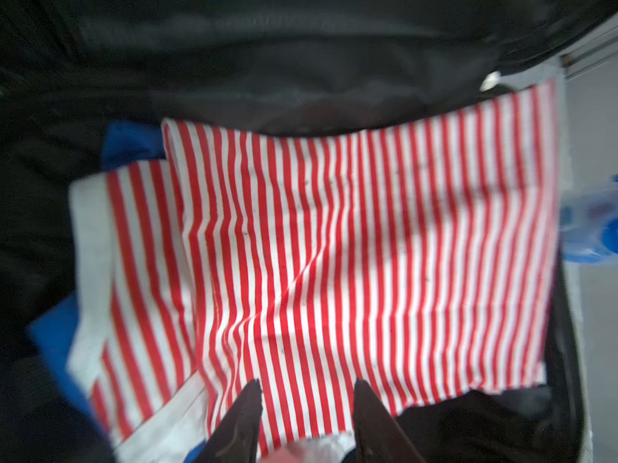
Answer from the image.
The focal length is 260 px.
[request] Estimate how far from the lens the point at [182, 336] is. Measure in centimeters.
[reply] 13.3 cm, roughly.
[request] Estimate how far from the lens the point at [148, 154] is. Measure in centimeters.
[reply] 13.6 cm, roughly.
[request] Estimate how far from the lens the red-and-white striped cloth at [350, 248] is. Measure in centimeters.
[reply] 17.6 cm, roughly.
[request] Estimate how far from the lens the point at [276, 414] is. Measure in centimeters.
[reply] 16.2 cm, roughly.
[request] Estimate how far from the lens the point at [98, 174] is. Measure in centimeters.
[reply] 13.0 cm, roughly.
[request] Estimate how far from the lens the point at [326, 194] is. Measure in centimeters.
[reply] 17.0 cm, roughly.
